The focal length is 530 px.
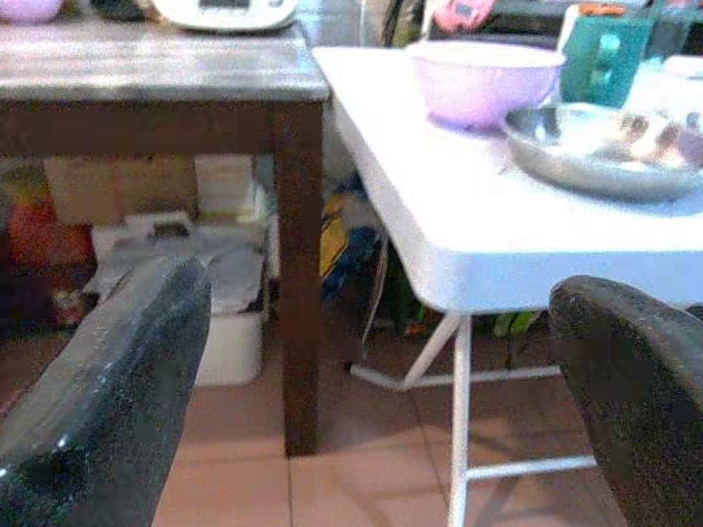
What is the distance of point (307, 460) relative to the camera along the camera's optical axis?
1.01m

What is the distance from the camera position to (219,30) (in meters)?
0.92

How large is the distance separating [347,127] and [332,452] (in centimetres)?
69.9

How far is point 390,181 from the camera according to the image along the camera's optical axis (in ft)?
1.25

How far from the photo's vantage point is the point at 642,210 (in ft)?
1.13

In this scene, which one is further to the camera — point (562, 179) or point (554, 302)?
point (562, 179)

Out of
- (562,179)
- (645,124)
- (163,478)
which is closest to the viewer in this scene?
(163,478)

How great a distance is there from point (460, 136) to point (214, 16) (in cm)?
63.4

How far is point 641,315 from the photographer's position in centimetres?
7.8

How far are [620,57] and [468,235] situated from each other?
31.0 centimetres

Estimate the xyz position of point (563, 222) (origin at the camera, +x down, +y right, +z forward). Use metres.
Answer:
(-0.025, 0.129, 0.322)

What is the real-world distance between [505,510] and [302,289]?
543 millimetres

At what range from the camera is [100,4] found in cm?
104.1

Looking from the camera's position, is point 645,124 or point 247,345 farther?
point 247,345

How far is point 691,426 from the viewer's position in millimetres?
64

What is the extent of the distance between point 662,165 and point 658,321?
15.22 inches

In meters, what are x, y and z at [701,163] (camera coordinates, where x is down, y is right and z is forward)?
(-0.072, 0.254, 0.383)

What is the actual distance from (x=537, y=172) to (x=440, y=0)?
60.2cm

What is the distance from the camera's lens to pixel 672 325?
0.245ft

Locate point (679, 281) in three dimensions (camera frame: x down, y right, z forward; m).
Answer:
(0.011, 0.192, 0.310)

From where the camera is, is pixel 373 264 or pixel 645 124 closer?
pixel 645 124

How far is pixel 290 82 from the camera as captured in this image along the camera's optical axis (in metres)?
0.64

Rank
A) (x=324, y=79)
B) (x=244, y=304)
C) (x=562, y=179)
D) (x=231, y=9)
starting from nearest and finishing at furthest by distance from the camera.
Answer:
(x=562, y=179), (x=324, y=79), (x=231, y=9), (x=244, y=304)
